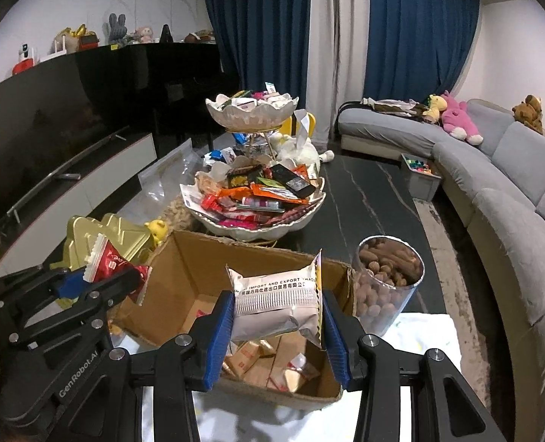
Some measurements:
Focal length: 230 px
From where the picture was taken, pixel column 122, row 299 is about 0.12 m away.
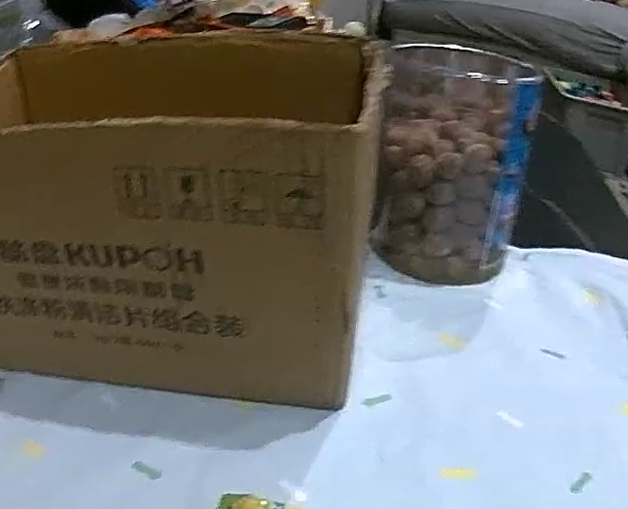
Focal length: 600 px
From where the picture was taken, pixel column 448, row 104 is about 0.33 m away.
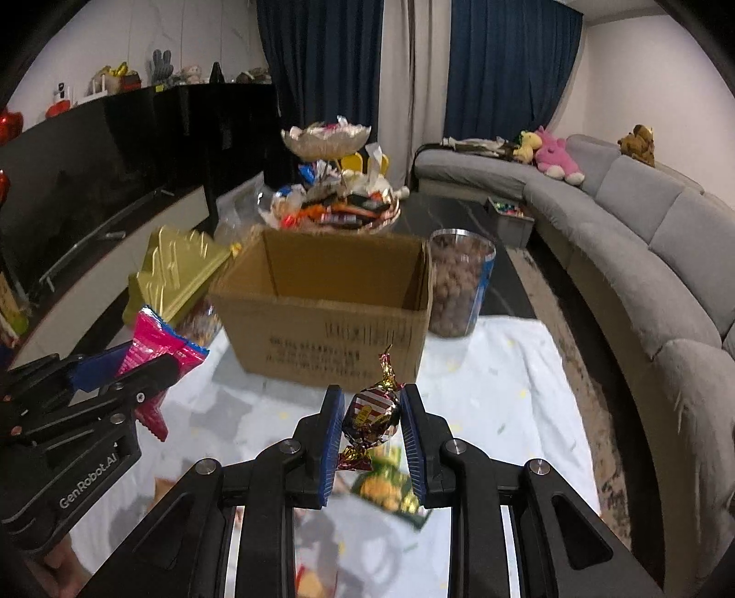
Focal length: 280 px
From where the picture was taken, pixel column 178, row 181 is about 1.38 m away.
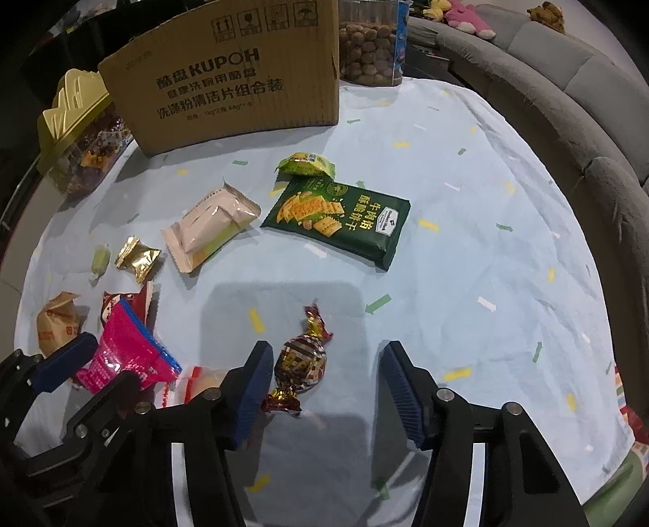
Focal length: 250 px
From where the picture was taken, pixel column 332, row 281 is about 0.14 m away.
